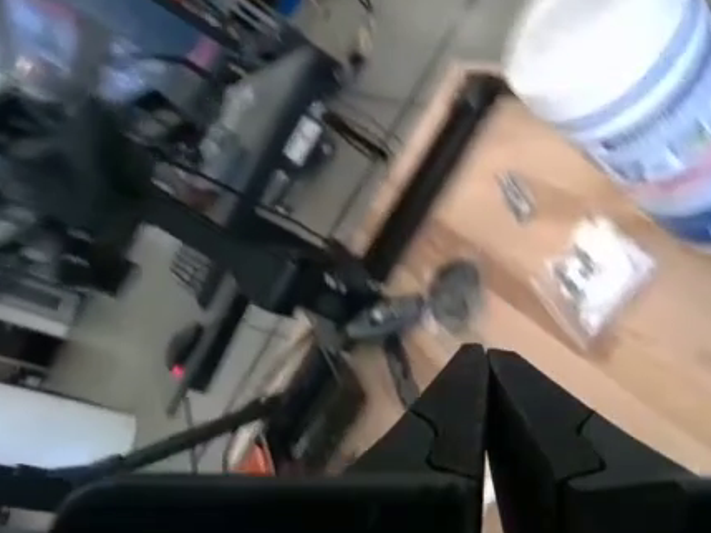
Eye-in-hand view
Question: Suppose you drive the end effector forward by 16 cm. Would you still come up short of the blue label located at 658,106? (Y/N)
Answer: Y

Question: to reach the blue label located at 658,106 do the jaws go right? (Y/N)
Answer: Y

